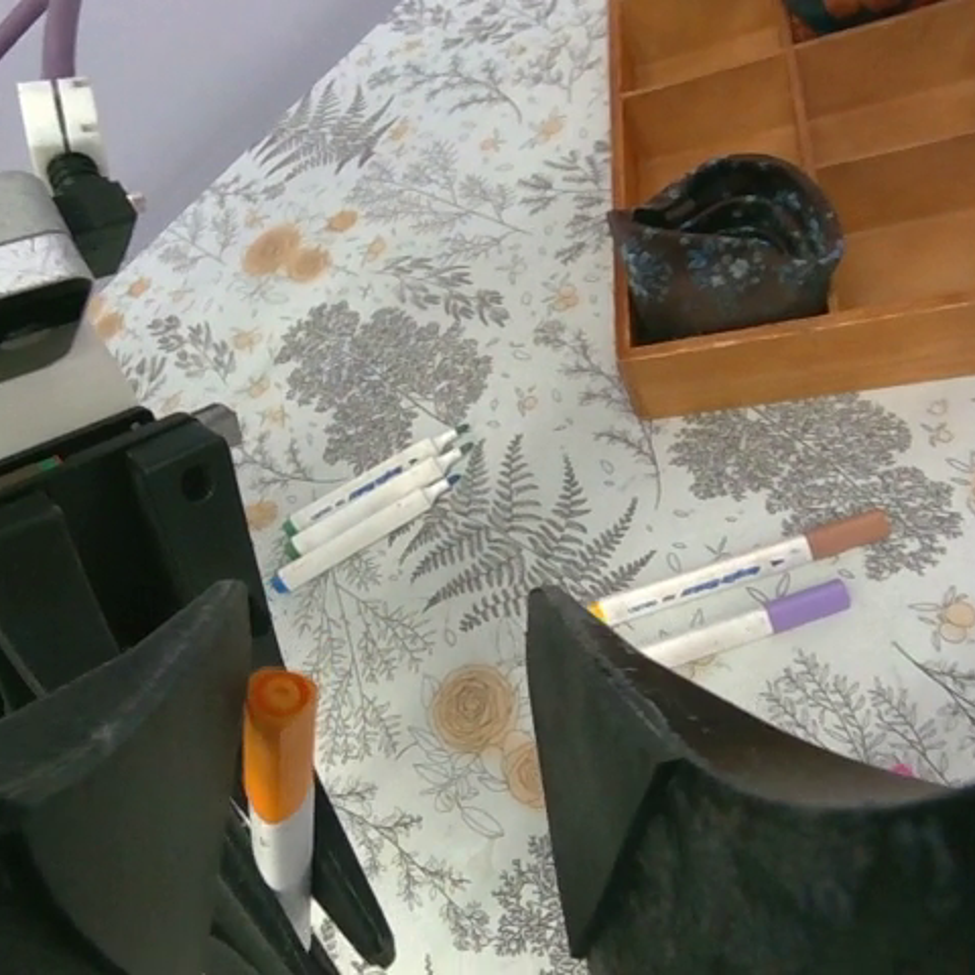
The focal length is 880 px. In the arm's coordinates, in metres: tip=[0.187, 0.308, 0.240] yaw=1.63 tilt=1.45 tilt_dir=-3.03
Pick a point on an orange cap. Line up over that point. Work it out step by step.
Orange cap: at (279, 689)
Going straight down, the gripper lands at: (660, 842)
Error right in the image ≈ -0.018 m
Error up in the image ≈ -0.015 m (measured parallel to the ground, though from here the point appears above the landing spot)
Image right, in the arm's axes = (cos(yaw), sin(yaw)) = (cos(1.63), sin(1.63)) = (-0.059, 0.998)
Image up, in the arm's axes = (-sin(yaw), cos(yaw)) = (-0.998, -0.059)
Move = error right × image right + error up × image up = -0.018 × (-0.059, 0.998) + (-0.015) × (-0.998, -0.059) = (0.016, -0.017) m
Target = tip + move = (0.187, 0.308) + (0.016, -0.017) = (0.203, 0.291) m
Length of the move = √(0.016² + (-0.017)²) = 0.023 m
Lined up before moving (within 0.02 m)? 0.023 ≥ 0.02, so no
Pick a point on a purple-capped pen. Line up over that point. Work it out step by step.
Purple-capped pen: at (811, 604)
Going straight down, the gripper lands at: (660, 842)
Error right in the image ≈ 0.072 m
Error up in the image ≈ 0.080 m
Image right, in the arm's axes = (cos(yaw), sin(yaw)) = (cos(1.63), sin(1.63)) = (-0.059, 0.998)
Image up, in the arm's axes = (-sin(yaw), cos(yaw)) = (-0.998, -0.059)
Move = error right × image right + error up × image up = 0.072 × (-0.059, 0.998) + 0.080 × (-0.998, -0.059) = (-0.084, 0.067) m
Target = tip + move = (0.187, 0.308) + (-0.084, 0.067) = (0.103, 0.375) m
Length of the move = √((-0.084)² + 0.067²) = 0.107 m
Lined up before moving (within 0.02 m)? 0.107 ≥ 0.02, so no
